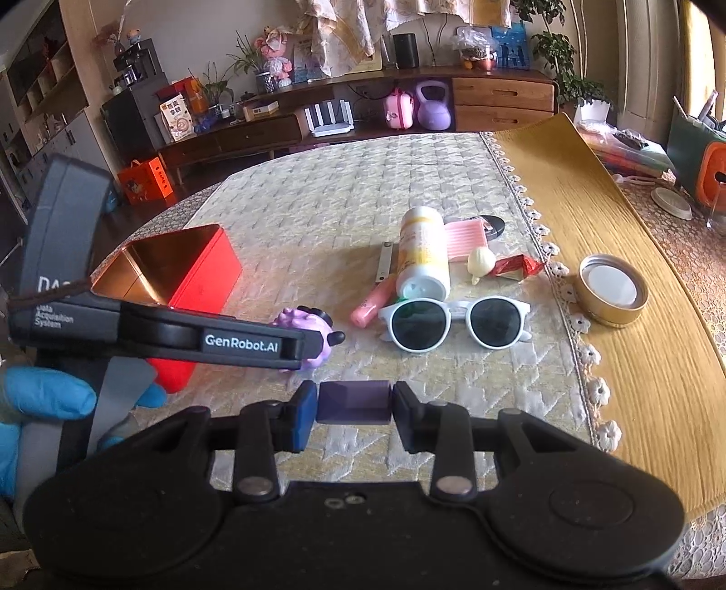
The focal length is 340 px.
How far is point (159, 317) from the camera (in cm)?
11.7
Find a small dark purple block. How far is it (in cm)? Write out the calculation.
Pixel: (354, 400)
Edge pixels: (353, 381), (353, 425)
Size in pixels = 425 - 381 = 44 px
Actual size: about 1.8 cm
Distance from the camera = focal length * actual size / size in pixels = 340 * 1.8 / 44 = 13.9 cm
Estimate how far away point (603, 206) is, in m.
0.358
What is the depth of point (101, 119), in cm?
185.0
